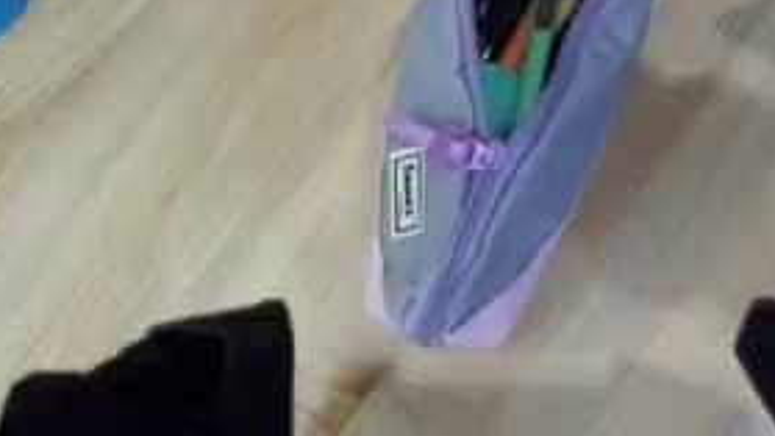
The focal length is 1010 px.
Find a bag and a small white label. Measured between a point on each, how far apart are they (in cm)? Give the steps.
Bag: pixel (481, 187), depth: about 40.5 cm
Small white label: pixel (409, 159), depth: about 44.7 cm
Offset in the image plane: about 2.8 cm
Depth offset = 44.7 - 40.5 = 4.2 cm
Straight-line distance = sqrt(offset in the image plane^2 + depth offset^2) = sqrt(2.8^2 + 4.2^2) = 5.0 cm
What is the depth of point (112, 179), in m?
0.538
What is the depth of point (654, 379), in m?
0.464
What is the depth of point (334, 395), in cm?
49.0
